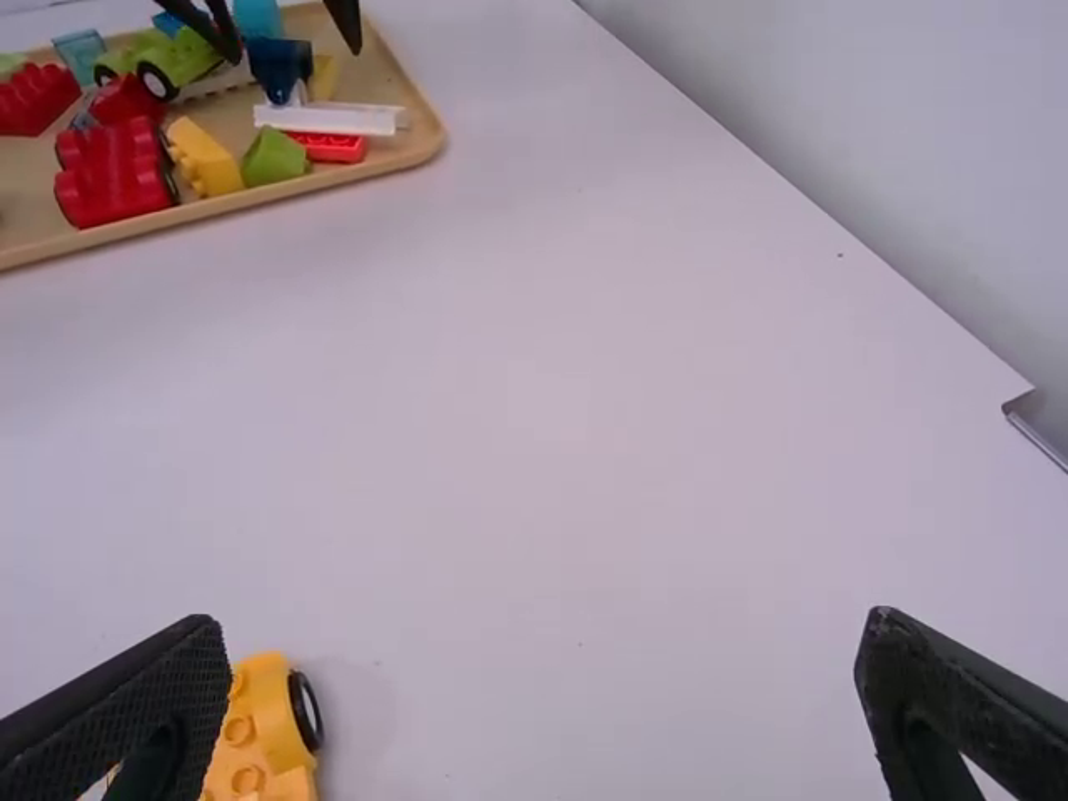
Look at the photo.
the yellow block located at (206, 162) real width ... 2.9 centimetres.
